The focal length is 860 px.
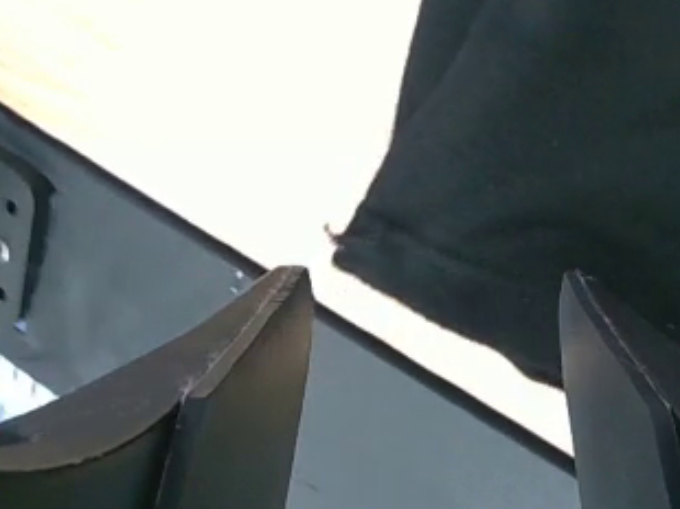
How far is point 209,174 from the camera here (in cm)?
29.0

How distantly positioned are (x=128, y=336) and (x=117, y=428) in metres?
0.258

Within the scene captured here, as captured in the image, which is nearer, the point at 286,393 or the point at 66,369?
the point at 286,393

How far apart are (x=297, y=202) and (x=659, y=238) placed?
0.377 ft

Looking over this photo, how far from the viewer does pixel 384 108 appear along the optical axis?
24.5 centimetres

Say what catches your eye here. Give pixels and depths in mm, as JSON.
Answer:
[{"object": "bottom hem", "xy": [499, 295], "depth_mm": 243}]

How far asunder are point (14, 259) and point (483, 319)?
191 millimetres

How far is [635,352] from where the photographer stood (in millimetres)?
102

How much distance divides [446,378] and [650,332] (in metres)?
0.160

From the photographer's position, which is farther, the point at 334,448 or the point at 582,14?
the point at 334,448

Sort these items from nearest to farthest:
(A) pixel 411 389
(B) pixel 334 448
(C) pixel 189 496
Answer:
1. (C) pixel 189 496
2. (A) pixel 411 389
3. (B) pixel 334 448

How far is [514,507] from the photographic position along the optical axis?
0.265 m

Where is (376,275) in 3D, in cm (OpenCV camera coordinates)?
(1.2, 0.6, 26.6)

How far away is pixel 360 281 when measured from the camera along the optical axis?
0.271 m

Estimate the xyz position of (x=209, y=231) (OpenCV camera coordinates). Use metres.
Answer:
(-0.043, -0.008, 0.299)

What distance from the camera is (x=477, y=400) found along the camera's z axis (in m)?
0.263

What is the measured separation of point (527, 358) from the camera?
0.246 meters

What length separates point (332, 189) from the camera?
10.42 inches
